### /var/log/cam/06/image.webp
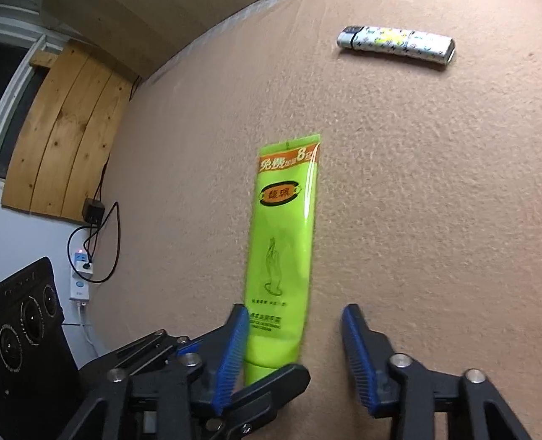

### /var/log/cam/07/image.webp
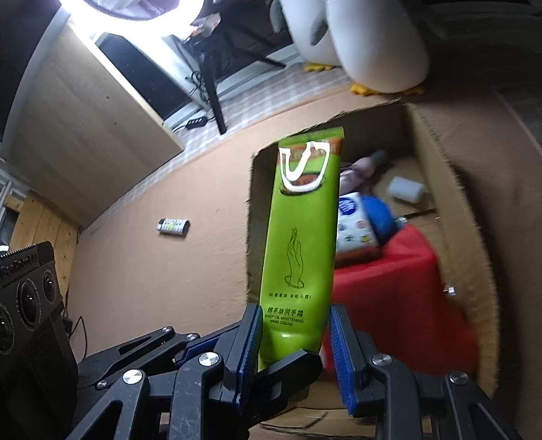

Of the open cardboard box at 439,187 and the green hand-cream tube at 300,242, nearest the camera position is the green hand-cream tube.
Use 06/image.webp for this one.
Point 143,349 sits 14 centimeters from the camera.
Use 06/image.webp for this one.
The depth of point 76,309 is 47 centimeters.
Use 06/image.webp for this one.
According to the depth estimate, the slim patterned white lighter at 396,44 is 12 centimeters from the camera.
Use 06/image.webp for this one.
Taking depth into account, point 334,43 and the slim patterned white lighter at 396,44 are 6 centimeters apart.
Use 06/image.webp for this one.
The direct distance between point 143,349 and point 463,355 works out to 18 centimeters.
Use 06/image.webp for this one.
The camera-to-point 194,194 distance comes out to 23 centimeters.
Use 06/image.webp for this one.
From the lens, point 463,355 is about 8 centimeters away.
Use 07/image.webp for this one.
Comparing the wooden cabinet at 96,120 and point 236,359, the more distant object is the wooden cabinet at 96,120.
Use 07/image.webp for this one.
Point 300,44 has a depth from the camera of 37 centimeters.
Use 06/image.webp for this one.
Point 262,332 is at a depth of 13 centimeters.
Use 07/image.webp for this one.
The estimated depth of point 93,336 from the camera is 46 centimeters.
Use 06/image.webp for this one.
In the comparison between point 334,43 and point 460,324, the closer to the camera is point 460,324.
